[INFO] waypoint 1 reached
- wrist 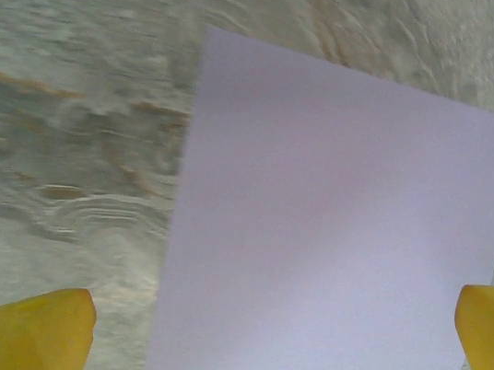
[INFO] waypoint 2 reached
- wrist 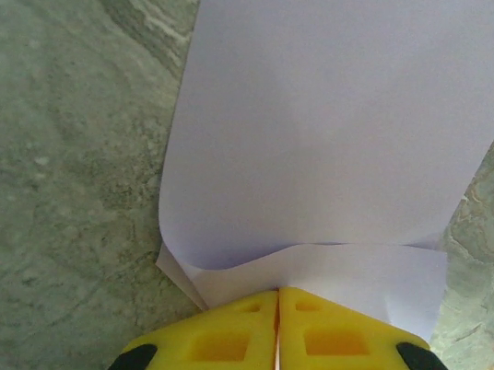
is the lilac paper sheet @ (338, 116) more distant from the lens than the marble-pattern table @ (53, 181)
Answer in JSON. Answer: {"result": true}
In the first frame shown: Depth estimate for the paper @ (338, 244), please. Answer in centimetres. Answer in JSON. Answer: {"result_cm": 17.6}
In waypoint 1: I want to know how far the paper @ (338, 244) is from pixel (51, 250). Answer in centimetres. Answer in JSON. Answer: {"result_cm": 12.3}
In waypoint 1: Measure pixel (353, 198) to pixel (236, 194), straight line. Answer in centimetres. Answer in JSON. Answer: {"result_cm": 5.8}
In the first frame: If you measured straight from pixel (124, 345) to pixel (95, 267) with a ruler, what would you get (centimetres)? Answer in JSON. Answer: {"result_cm": 3.8}
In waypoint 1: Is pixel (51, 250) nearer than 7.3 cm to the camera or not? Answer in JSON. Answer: {"result": false}
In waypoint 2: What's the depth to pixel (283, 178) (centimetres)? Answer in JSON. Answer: {"result_cm": 7.6}
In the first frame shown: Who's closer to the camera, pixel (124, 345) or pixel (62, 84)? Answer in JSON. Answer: {"result": "pixel (62, 84)"}
